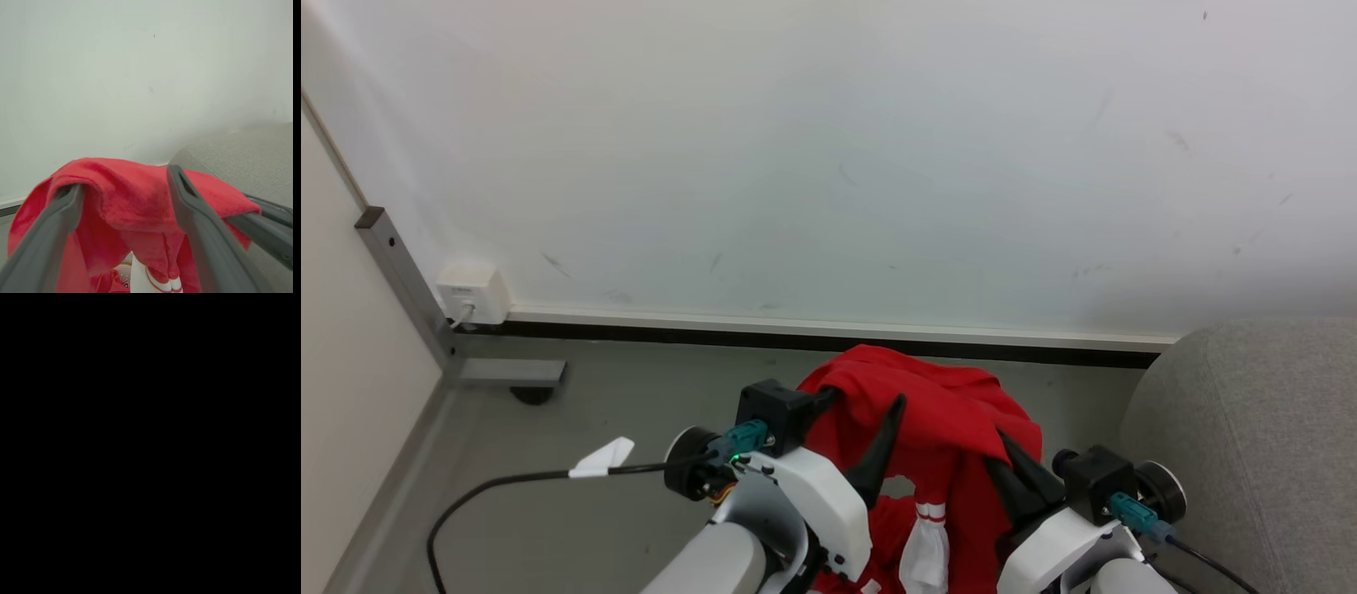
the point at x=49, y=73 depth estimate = 0.524 m
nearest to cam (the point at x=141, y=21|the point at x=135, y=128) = The point at x=141, y=21
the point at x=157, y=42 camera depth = 0.651 m
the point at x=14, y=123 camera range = 0.534 m
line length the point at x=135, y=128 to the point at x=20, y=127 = 0.407 m
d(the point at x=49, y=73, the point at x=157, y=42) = 0.353 m
